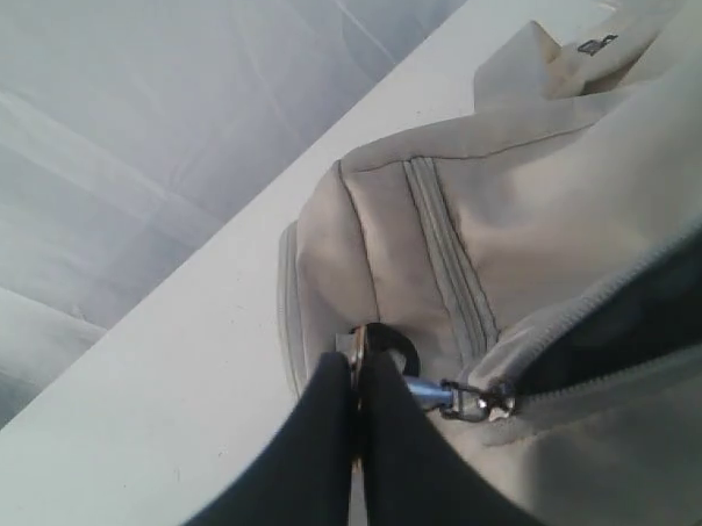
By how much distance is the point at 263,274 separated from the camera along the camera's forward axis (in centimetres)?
60.1

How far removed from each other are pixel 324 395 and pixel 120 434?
57.7 centimetres

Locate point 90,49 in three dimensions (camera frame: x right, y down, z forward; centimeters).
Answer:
(-24.8, -20.4, 54.1)

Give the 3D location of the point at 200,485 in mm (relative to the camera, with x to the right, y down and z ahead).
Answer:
(-125, 185, 485)

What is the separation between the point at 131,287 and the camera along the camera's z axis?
0.738 m

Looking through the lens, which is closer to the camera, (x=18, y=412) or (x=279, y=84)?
(x=279, y=84)

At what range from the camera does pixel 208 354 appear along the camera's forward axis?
582 mm

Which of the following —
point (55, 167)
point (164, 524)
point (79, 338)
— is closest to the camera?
point (164, 524)

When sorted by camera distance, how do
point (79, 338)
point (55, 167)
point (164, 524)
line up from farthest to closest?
point (79, 338)
point (55, 167)
point (164, 524)

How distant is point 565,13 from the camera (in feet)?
1.699

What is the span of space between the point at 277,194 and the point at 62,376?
1.291ft

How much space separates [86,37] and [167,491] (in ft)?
1.379

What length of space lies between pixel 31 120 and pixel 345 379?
58.5 centimetres

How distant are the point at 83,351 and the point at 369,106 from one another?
1.635 ft

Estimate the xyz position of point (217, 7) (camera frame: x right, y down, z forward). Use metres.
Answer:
(-0.131, -0.251, 0.557)

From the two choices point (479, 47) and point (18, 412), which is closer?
point (479, 47)

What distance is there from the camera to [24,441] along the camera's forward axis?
0.737 meters

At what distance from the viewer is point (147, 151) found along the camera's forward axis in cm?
63.0

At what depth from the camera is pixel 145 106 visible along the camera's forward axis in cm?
59.6

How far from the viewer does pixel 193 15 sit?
553mm

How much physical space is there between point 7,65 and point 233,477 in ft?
1.390

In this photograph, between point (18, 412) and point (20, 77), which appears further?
point (18, 412)

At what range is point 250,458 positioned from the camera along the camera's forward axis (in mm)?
464
